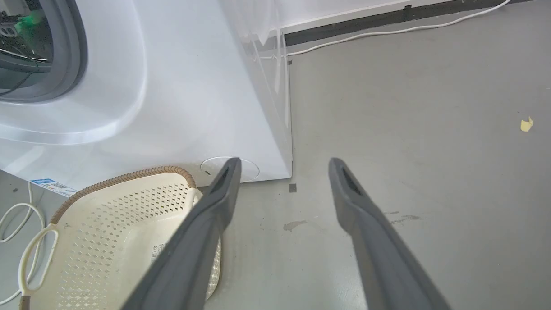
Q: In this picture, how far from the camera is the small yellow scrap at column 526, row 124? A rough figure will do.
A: 45 cm
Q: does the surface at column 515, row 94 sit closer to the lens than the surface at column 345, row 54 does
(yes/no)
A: yes
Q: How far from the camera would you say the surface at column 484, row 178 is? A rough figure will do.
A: 42 cm
